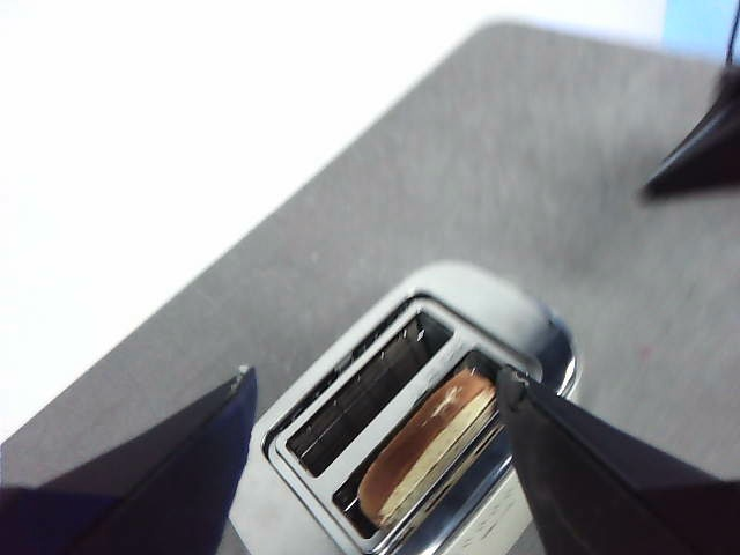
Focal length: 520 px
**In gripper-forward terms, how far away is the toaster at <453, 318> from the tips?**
24.1 centimeters or so.

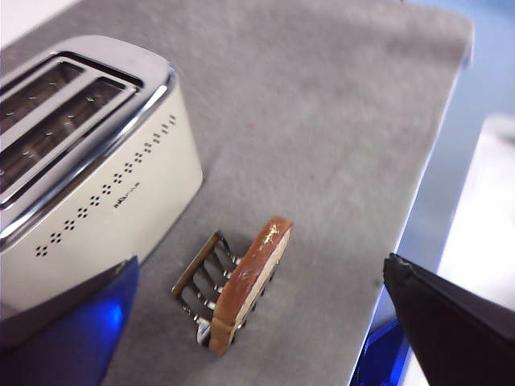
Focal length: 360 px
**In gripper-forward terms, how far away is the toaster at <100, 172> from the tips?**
17.0 centimeters or so.

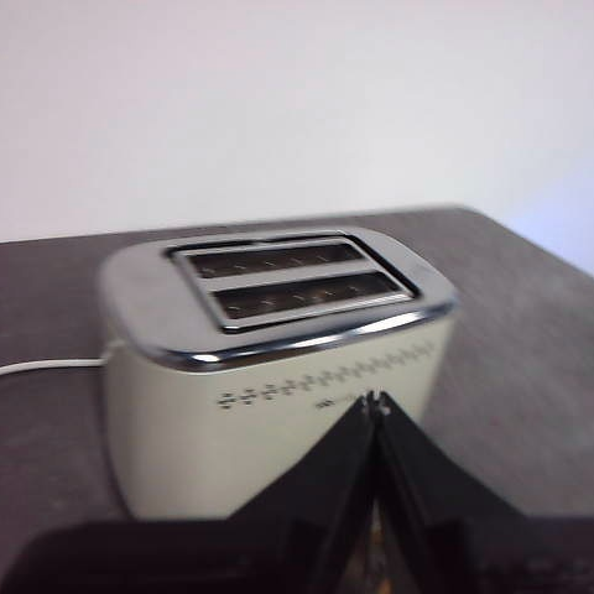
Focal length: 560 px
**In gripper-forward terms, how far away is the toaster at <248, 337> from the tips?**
19.3 centimeters or so.

